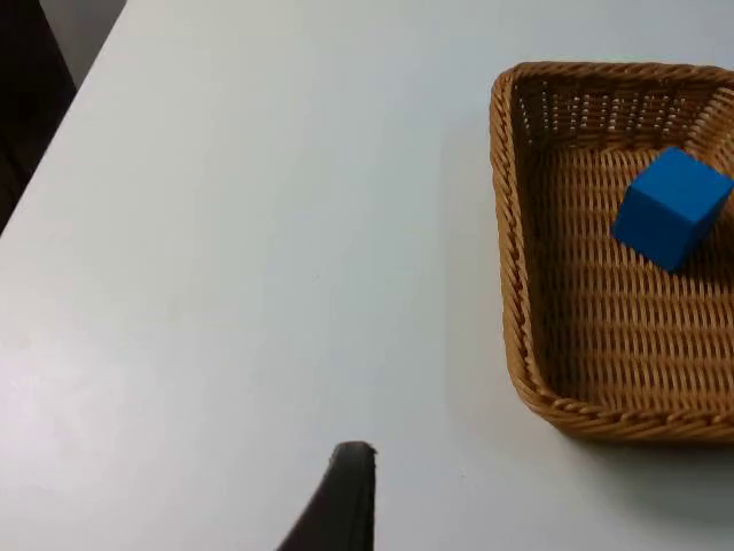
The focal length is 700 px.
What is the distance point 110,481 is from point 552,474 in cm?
26.3

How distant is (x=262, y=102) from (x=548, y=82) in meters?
0.253

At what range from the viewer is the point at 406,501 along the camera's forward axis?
1.350ft

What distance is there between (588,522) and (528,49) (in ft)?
1.474

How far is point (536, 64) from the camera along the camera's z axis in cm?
54.0

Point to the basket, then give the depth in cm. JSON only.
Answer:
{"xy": [505, 229], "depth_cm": 45.4}

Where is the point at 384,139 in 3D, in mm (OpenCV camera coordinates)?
(11, -127, 602)

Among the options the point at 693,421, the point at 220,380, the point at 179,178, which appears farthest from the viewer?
the point at 179,178

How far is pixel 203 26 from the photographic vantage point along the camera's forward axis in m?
0.711

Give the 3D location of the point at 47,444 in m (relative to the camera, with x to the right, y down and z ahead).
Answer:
(-0.201, 0.097, 0.441)

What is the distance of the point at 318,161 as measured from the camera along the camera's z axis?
0.588m

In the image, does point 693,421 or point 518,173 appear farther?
point 518,173

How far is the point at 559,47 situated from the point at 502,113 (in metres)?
0.205

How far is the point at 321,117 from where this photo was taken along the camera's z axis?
2.038 ft

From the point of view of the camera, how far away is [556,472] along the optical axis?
419 millimetres

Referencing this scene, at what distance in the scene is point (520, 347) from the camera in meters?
0.399

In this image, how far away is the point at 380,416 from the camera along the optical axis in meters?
0.444

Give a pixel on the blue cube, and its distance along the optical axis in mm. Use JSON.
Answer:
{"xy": [671, 208], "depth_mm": 457}

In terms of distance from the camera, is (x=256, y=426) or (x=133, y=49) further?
(x=133, y=49)
